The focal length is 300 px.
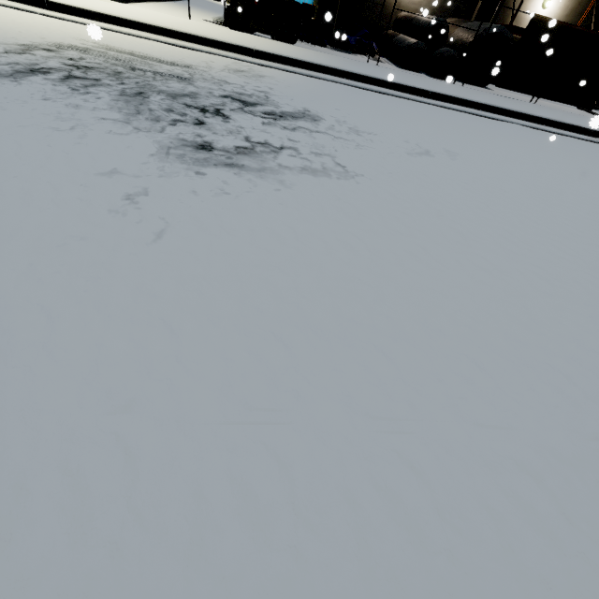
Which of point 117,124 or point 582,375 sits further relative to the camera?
point 117,124

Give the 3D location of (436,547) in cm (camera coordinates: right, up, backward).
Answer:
(56, -101, -122)

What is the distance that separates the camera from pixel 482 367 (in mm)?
1957

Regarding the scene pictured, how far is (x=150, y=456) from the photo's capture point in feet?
4.16

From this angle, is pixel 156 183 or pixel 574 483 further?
pixel 156 183

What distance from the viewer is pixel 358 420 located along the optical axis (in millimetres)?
1547

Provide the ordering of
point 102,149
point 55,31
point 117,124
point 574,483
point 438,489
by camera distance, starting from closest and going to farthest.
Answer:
point 438,489, point 574,483, point 102,149, point 117,124, point 55,31

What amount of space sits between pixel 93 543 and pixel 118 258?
157 centimetres

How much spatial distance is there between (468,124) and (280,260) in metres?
7.93

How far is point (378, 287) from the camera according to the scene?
7.61 ft

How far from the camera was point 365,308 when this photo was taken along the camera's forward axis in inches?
83.4

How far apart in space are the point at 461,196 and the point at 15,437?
4.75 meters

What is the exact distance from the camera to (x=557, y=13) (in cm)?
1562

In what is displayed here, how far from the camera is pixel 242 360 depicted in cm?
165

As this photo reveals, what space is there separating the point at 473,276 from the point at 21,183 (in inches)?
151

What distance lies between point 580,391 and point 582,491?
28.1 inches

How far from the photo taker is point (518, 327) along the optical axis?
228cm

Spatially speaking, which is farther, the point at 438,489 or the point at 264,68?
the point at 264,68

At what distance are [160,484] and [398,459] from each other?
106cm

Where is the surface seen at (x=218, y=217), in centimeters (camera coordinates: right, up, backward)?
(-70, 70, -258)

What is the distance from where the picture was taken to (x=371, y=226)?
116 inches

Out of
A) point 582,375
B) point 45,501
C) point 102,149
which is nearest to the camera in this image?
point 45,501

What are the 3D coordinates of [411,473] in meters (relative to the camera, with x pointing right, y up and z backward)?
(0.53, -0.82, -1.41)
